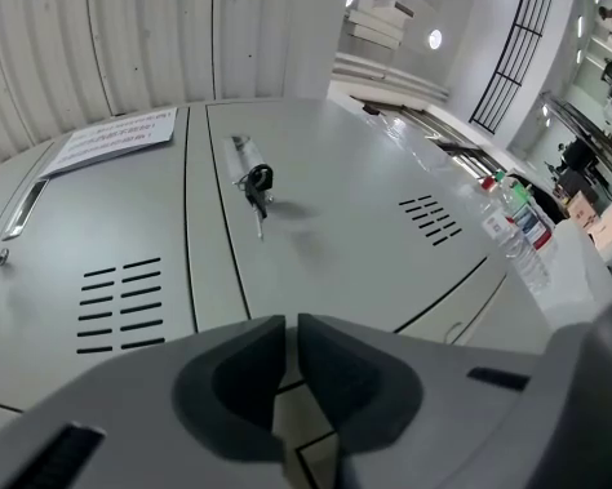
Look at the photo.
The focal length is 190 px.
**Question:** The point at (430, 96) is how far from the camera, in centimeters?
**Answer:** 425.5

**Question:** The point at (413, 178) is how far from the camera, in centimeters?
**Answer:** 24.2

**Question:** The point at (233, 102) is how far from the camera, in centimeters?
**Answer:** 30.0

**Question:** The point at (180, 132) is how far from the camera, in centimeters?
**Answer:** 21.1

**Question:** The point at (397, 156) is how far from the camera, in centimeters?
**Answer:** 27.3

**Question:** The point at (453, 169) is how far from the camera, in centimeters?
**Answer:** 49.7

